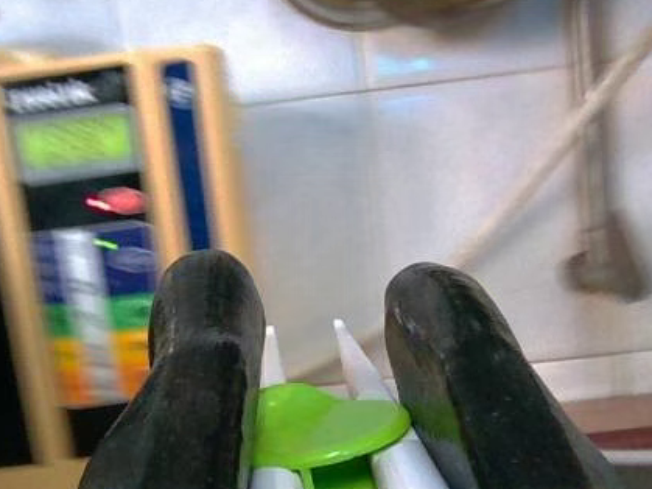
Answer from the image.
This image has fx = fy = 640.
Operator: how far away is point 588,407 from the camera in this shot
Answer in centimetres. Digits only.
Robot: 51.9
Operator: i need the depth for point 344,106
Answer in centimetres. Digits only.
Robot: 51.3
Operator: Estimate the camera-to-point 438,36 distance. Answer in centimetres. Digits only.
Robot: 51.6
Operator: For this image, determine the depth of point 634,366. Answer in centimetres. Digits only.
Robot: 53.1
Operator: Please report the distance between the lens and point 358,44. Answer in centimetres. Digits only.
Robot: 51.3
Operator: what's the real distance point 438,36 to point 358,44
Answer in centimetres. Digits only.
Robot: 6.3
